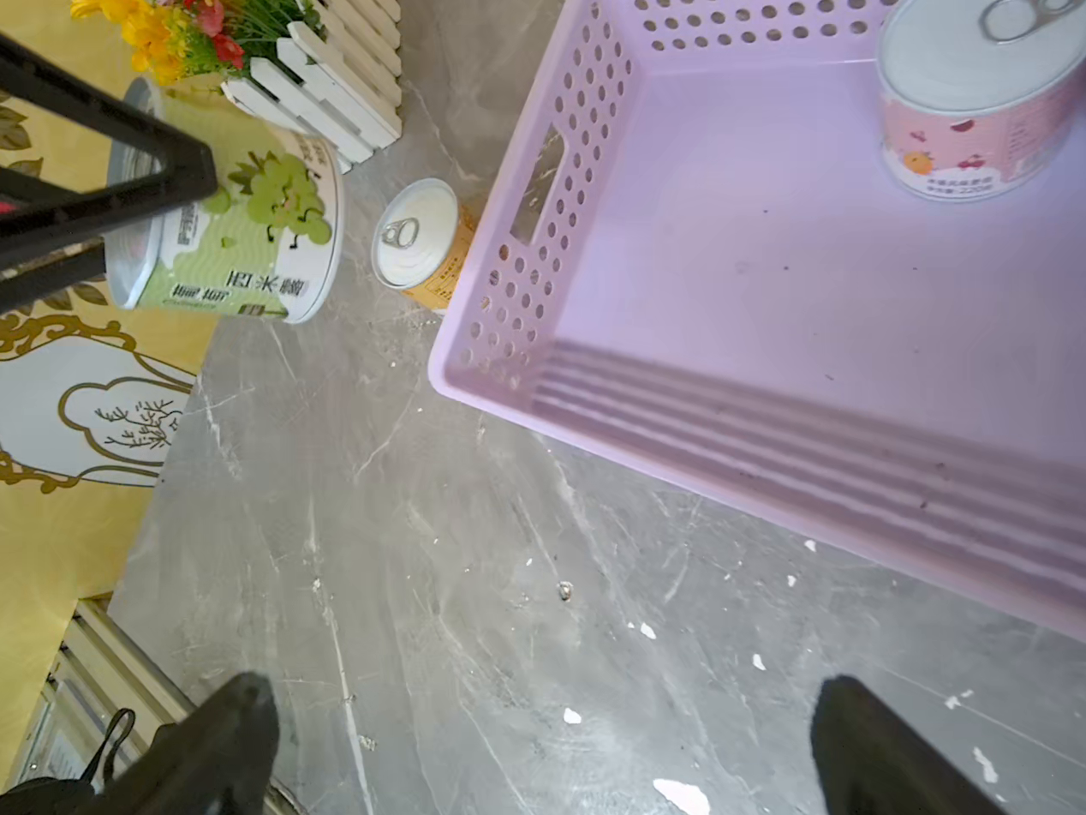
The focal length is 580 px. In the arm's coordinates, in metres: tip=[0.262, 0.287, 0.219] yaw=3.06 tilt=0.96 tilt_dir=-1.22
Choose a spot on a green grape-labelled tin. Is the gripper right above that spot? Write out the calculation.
Green grape-labelled tin: pixel (264, 232)
Where the gripper would land: (772, 655)
Gap right in the image ≈ -0.121 m
Gap up in the image ≈ 0.134 m
Image right, in the arm's axes = (cos(yaw), sin(yaw)) = (cos(3.06), sin(3.06)) = (-0.997, 0.082)
Image up, in the arm's axes = (-sin(yaw), cos(yaw)) = (-0.082, -0.997)
Move = gap right × image right + gap up × image up = -0.121 × (-0.997, 0.082) + 0.134 × (-0.082, -0.997) = (0.110, -0.144) m
Goal = tip + move = (0.262, 0.287) + (0.110, -0.144) = (0.372, 0.143) m
Distance to move = √(0.110² + (-0.144)²) = 0.181 m
Lined up (within 0.02 m)? 0.181 ≥ 0.02, so no
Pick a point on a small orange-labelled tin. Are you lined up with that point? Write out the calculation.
Small orange-labelled tin: pixel (418, 243)
Where the gripper would land: (772, 655)
Gap right in the image ≈ -0.177 m
Gap up in the image ≈ 0.227 m
Image right, in the arm's axes = (cos(yaw), sin(yaw)) = (cos(3.06), sin(3.06)) = (-0.997, 0.082)
Image up, in the arm's axes = (-sin(yaw), cos(yaw)) = (-0.082, -0.997)
Move = gap right × image right + gap up × image up = -0.177 × (-0.997, 0.082) + 0.227 × (-0.082, -0.997) = (0.158, -0.241) m
Goal = tip + move = (0.262, 0.287) + (0.158, -0.241) = (0.420, 0.046) m
Distance to move = √(0.158² + (-0.241)²) = 0.288 m
Lined up (within 0.02 m)? 0.288 ≥ 0.02, so no
